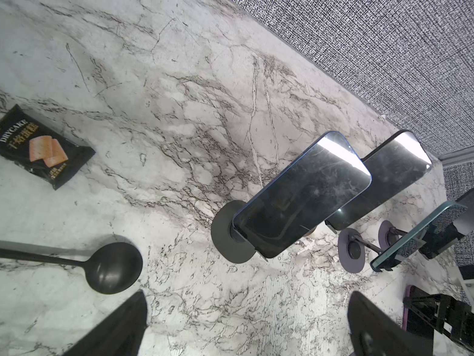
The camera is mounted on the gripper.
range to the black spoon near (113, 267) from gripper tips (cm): 17
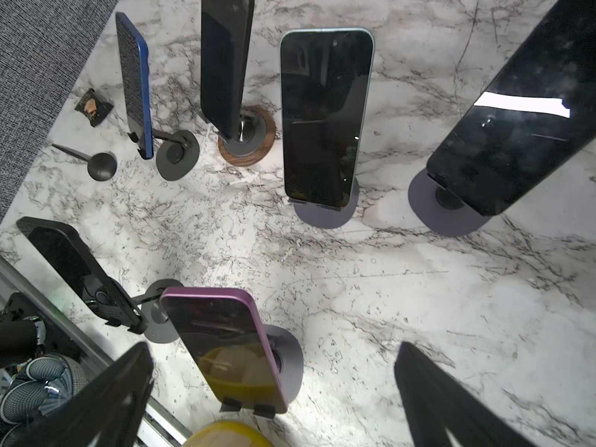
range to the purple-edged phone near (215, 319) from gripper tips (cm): 11
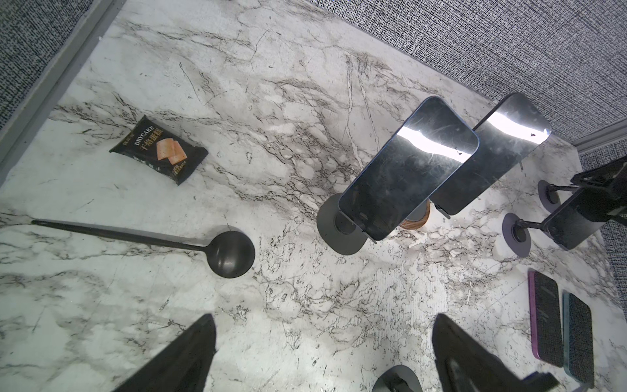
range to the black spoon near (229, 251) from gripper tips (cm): 17
